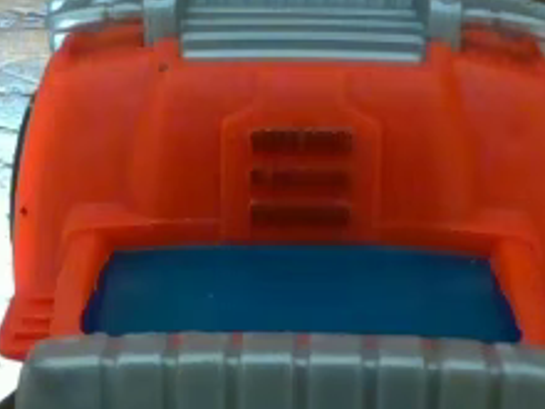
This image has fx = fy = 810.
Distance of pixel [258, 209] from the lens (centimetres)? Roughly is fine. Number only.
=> 8
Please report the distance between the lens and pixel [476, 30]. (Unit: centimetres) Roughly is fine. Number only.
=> 9
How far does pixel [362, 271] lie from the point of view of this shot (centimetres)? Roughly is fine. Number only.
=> 8
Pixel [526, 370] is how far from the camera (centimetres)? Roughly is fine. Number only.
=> 7
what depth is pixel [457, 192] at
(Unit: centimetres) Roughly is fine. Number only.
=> 8
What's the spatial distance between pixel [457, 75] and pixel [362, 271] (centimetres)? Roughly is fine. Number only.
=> 2
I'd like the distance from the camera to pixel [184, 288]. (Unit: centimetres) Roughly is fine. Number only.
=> 8
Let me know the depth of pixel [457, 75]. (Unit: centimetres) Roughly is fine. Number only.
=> 8
